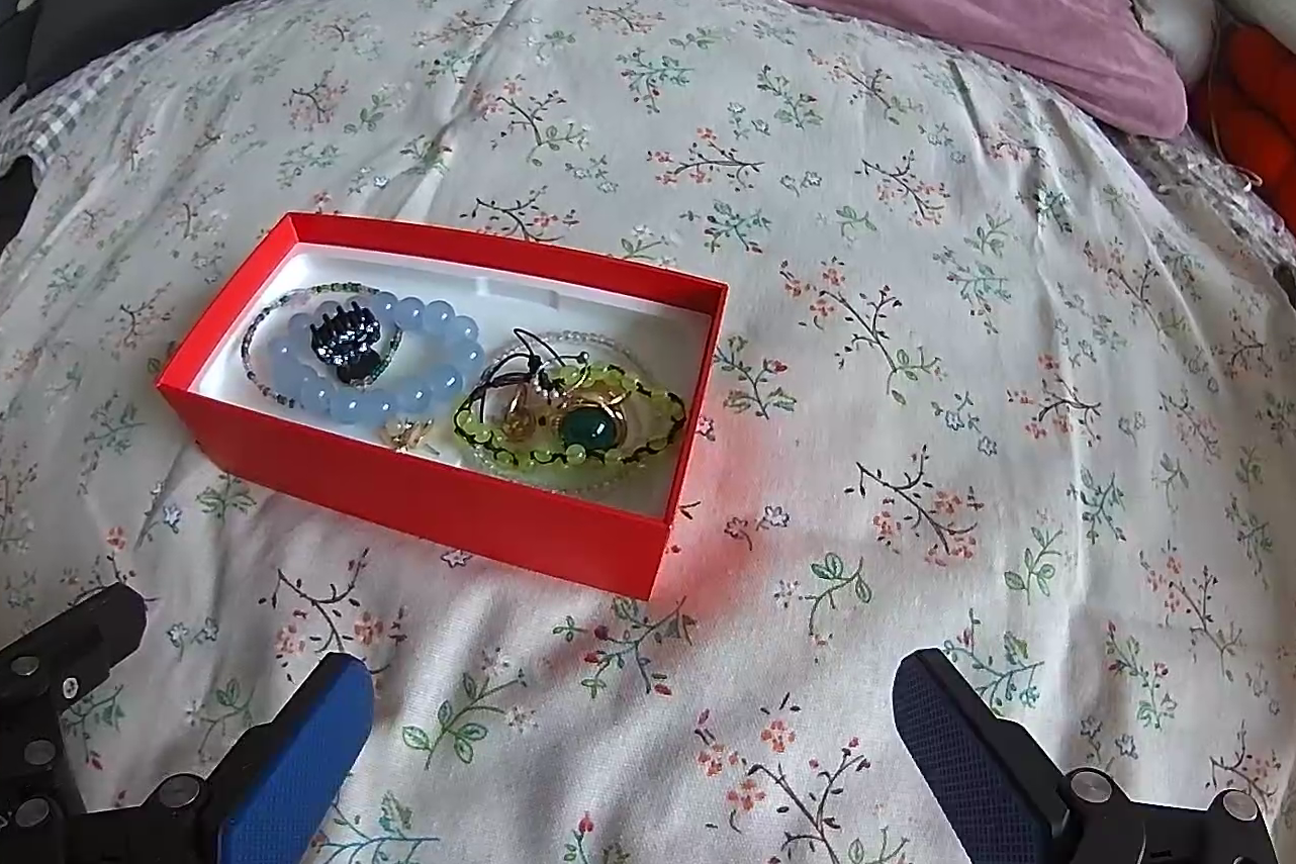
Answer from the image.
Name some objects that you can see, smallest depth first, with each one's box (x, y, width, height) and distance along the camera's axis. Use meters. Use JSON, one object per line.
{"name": "red box", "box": [157, 213, 570, 386], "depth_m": 0.172}
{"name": "blue bead bracelet", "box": [242, 284, 243, 145], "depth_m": 0.188}

